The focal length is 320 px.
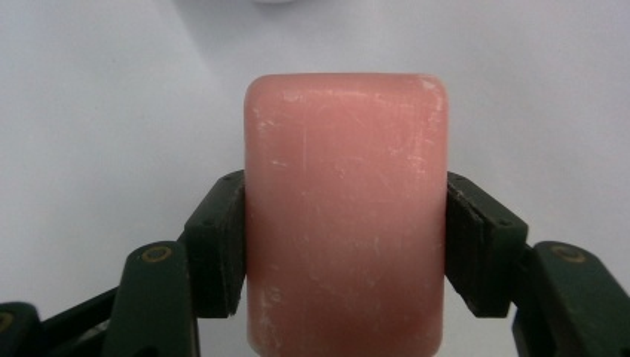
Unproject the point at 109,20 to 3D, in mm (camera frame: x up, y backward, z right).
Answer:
(80, -161, -103)

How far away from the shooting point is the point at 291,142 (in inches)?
3.02

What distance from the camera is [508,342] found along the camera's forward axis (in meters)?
0.16

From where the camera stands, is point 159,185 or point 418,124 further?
point 159,185

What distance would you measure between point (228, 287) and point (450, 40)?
164 mm

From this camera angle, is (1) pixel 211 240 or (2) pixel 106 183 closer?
(1) pixel 211 240

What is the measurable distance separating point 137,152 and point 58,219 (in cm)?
4.9

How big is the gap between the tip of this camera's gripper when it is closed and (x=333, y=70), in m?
0.08

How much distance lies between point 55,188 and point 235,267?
0.443 ft

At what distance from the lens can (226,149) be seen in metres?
0.16

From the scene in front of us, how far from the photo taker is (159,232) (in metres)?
0.16

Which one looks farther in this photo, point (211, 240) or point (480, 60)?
point (480, 60)

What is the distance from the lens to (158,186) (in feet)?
0.52

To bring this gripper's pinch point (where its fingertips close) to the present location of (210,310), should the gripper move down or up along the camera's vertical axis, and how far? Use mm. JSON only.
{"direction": "down", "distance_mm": 23}

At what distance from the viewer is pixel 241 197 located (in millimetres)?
84

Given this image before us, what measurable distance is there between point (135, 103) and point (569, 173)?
225 millimetres

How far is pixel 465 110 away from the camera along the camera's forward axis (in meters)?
0.17

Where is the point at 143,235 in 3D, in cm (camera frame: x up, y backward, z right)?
(-2.8, -15.7, -8.3)

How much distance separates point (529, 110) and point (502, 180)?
40 millimetres

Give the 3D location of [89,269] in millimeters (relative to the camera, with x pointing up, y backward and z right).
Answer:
(-45, -155, -109)

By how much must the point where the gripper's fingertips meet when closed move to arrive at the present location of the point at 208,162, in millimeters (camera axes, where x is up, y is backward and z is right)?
(14, -48, -61)

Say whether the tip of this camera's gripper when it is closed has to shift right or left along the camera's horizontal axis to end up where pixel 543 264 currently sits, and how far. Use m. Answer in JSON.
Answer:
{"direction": "right", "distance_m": 0.036}

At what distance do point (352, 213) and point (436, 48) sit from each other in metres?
0.13

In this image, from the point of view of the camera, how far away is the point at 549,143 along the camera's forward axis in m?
0.17

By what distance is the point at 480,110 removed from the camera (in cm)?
16.7
